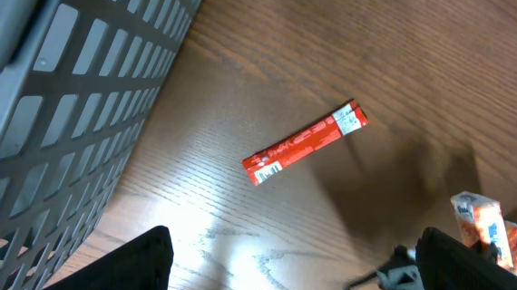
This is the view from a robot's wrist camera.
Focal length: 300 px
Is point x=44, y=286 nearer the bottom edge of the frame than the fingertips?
Yes.
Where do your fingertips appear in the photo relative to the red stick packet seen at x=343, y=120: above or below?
In the photo, the fingertips are below the red stick packet seen at x=343, y=120.
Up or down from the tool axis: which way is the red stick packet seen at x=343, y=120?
It's down.
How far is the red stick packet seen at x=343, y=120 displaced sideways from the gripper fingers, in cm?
Maybe 6.2 cm right.
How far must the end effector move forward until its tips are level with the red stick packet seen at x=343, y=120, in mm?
260 mm more.
